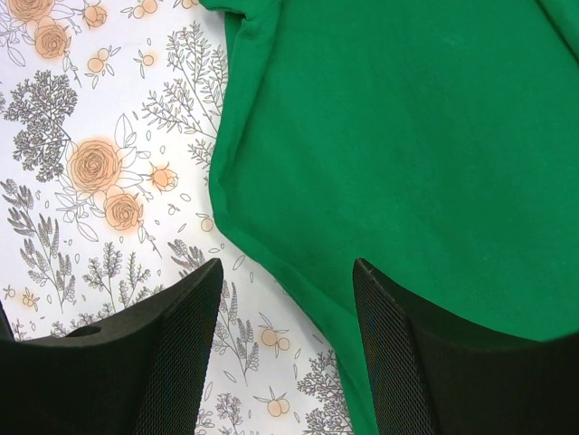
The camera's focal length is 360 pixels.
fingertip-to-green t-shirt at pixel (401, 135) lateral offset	right by 3 inches
